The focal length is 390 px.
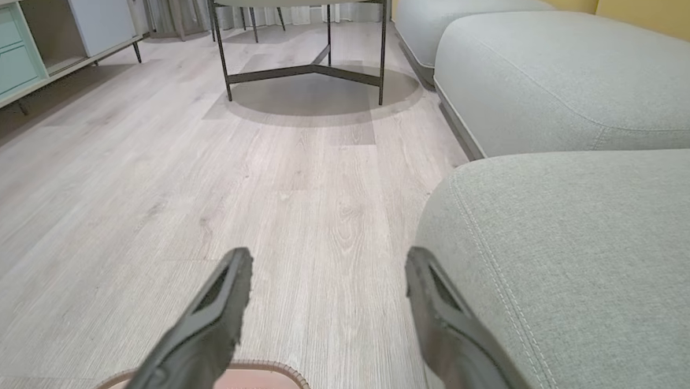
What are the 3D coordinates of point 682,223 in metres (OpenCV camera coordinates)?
(0.314, 0.027, 0.371)

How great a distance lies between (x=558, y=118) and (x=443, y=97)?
0.801 metres

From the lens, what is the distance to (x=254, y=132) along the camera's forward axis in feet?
4.895

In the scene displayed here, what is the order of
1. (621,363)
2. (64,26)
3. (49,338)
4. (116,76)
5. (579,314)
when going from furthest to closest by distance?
1. (116,76)
2. (64,26)
3. (49,338)
4. (579,314)
5. (621,363)

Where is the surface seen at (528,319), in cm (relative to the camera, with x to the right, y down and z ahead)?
(14.9, 10.2, 32.3)

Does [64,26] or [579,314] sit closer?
[579,314]

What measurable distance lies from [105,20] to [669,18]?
2.539 m

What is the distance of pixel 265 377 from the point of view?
49.7cm

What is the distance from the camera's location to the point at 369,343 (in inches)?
26.93

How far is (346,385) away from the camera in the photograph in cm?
62.2

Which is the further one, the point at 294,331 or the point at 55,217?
the point at 55,217

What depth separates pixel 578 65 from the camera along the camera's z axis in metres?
0.824

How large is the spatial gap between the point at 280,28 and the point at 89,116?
205.8 centimetres

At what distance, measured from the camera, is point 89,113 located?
1766mm

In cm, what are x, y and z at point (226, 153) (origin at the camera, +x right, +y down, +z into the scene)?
(-41.7, -14.4, 134.5)

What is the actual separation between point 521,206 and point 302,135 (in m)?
1.104

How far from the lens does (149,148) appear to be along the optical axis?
4.608ft

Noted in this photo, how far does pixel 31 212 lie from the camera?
42.44 inches

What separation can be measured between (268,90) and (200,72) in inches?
24.52

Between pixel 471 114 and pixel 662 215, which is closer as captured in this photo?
pixel 662 215

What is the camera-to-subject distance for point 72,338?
712 millimetres

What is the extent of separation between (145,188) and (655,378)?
1.230 m

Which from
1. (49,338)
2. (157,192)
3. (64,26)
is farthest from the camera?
(64,26)
